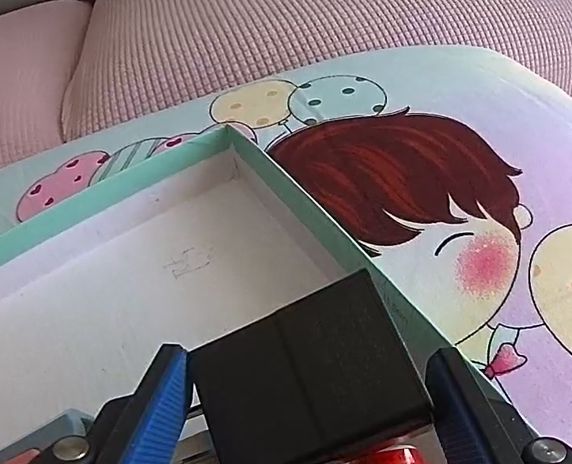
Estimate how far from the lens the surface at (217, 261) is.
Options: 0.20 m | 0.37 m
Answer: 0.20 m
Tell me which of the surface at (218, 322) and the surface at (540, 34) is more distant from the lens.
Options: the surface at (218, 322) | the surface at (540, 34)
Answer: the surface at (540, 34)
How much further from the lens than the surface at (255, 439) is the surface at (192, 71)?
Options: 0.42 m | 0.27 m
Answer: 0.27 m
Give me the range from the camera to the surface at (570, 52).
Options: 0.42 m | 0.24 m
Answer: 0.42 m
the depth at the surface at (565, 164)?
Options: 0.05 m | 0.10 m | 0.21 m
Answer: 0.21 m
